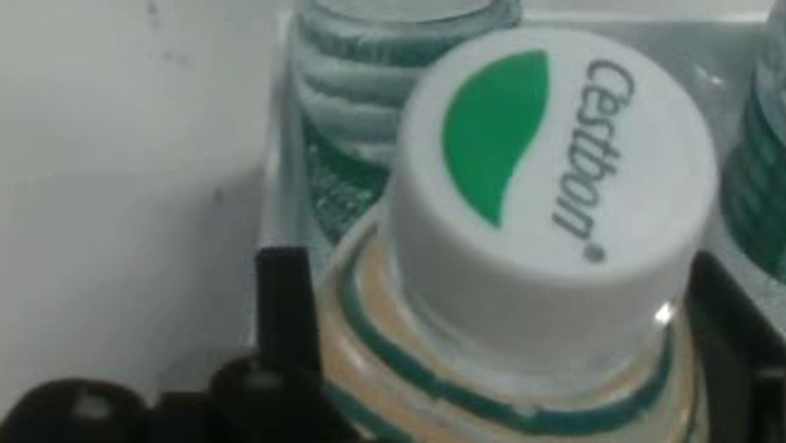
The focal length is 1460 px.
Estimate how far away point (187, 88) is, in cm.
52.3
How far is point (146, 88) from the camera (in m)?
0.525
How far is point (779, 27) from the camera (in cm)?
36.3
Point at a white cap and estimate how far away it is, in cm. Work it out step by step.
Location: (550, 192)
Edges: (516, 362), (584, 32)
Size in pixels = sqrt((584 - 516)^2 + (362 - 32)^2) = 337 px
True size: about 3.7 cm
Distance from the camera = focal length * true size / size in pixels = 1460 * 3.7 / 337 = 16.0 cm
